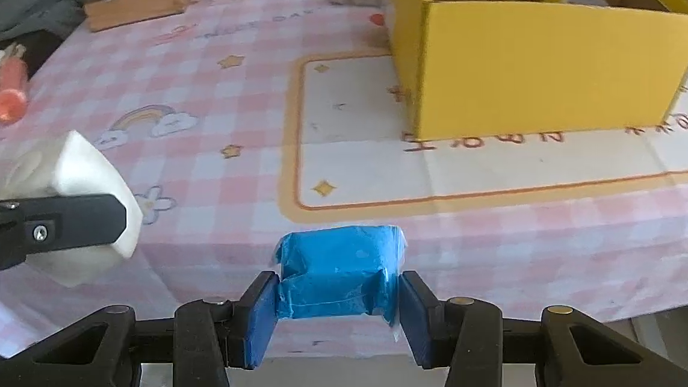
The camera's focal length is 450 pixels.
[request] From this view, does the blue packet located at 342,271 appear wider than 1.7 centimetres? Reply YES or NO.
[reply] YES
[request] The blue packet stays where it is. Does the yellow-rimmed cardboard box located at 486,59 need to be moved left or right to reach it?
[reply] left
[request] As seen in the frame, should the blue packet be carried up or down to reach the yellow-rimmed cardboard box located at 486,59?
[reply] up
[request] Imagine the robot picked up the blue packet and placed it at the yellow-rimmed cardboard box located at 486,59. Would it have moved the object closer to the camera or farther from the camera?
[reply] farther
